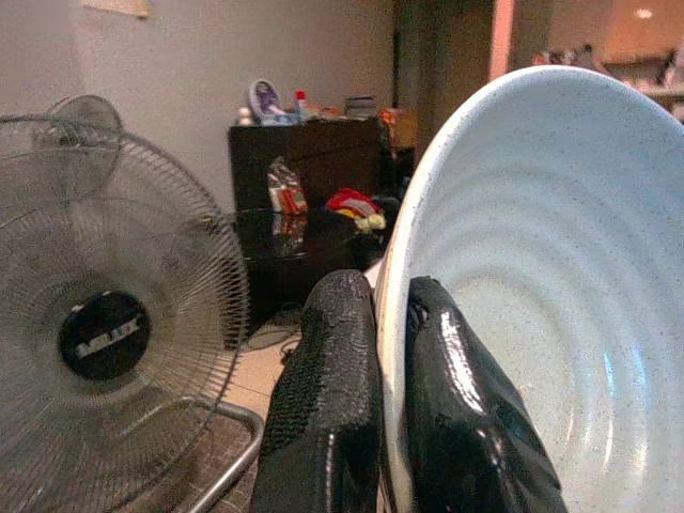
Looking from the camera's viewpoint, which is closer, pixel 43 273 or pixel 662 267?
pixel 662 267

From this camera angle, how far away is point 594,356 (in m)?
0.15

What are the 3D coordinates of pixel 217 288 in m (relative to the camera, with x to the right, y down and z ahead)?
(-0.173, 0.044, 0.591)

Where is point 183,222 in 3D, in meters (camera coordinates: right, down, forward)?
(-0.202, -0.040, 0.544)

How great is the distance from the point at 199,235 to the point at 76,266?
0.15 meters

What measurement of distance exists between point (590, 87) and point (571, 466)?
0.12m

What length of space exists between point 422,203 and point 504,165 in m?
0.06

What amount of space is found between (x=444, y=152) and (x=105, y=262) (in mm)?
474

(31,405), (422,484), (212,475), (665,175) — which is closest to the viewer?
(422,484)

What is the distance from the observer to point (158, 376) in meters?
0.53

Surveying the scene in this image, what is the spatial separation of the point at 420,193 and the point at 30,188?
468 millimetres

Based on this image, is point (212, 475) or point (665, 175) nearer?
point (665, 175)

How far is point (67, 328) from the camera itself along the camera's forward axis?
1.412 ft

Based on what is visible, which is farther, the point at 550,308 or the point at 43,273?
the point at 43,273

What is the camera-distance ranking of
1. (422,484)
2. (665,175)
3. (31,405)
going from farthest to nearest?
(31,405) → (665,175) → (422,484)

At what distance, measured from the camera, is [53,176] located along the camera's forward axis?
43.4 cm

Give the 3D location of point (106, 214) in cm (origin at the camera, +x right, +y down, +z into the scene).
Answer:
(-25.8, -4.4, 47.1)

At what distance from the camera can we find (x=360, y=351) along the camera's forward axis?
6.6 cm

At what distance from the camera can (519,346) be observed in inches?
5.78

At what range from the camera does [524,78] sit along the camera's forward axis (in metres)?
0.10

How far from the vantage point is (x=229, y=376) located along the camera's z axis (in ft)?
2.06

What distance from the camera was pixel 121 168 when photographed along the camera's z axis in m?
0.49
